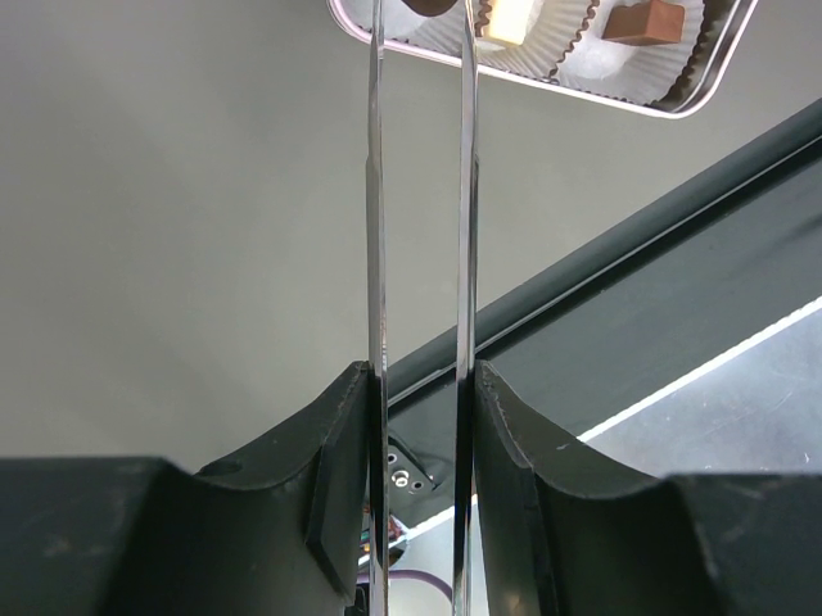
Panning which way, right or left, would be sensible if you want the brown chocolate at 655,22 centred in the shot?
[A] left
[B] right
B
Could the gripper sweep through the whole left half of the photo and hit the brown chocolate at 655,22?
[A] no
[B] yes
A
